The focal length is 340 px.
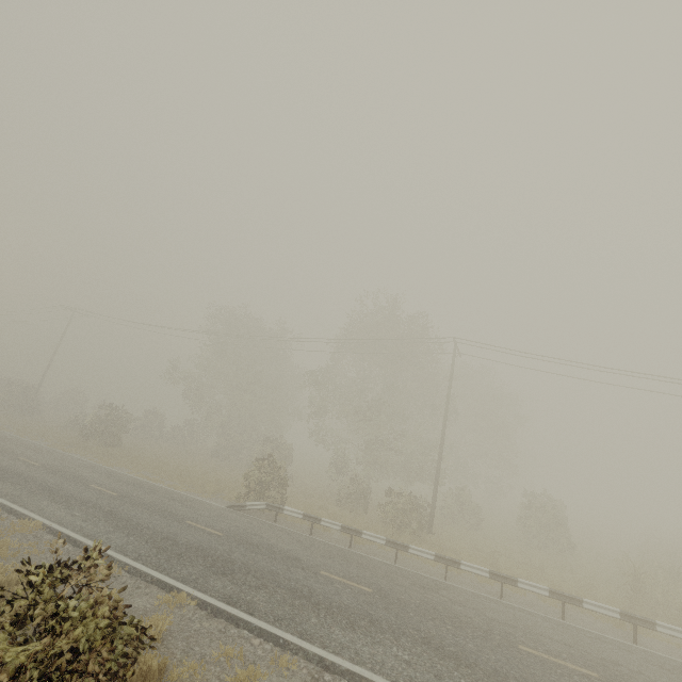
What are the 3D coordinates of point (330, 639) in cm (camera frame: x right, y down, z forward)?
(-23, 688, 785)

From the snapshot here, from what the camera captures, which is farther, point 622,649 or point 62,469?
point 62,469

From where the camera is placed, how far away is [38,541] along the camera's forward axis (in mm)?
10023

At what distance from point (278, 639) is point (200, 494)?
1328cm

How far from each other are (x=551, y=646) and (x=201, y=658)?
30.5 feet

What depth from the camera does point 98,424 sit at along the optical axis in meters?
26.5

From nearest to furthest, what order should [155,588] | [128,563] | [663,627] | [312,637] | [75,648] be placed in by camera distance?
[75,648]
[312,637]
[155,588]
[128,563]
[663,627]

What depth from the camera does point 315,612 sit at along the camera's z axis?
29.0ft

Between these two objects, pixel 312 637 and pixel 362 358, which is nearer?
pixel 312 637

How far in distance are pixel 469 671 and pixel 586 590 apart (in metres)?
12.6

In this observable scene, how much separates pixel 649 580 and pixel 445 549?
29.8 feet

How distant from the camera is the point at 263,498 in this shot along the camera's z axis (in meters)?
18.0

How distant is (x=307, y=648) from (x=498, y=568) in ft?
43.6

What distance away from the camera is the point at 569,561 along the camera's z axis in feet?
67.5

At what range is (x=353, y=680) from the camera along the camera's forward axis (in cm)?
688

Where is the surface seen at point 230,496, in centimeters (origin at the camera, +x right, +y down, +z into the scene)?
(-653, 918, 2019)

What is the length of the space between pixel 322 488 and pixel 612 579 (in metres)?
18.6

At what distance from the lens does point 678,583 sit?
1523 centimetres

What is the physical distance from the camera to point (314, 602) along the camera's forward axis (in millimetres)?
9273

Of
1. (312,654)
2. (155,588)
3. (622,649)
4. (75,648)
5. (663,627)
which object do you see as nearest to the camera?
(75,648)
